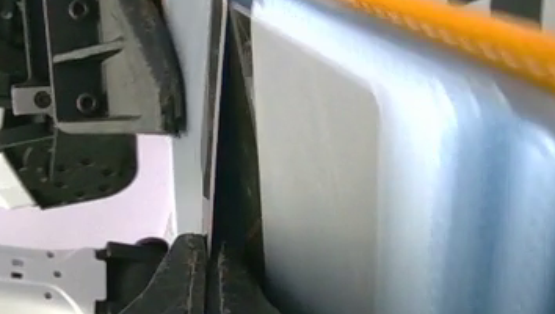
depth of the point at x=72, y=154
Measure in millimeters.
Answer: I'd say 336 mm.
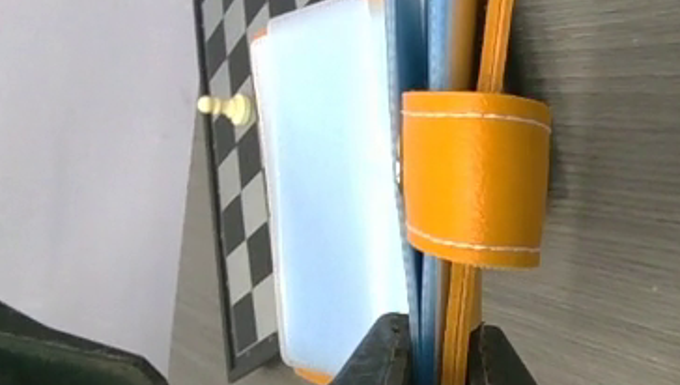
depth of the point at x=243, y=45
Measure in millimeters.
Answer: I'd say 589 mm.
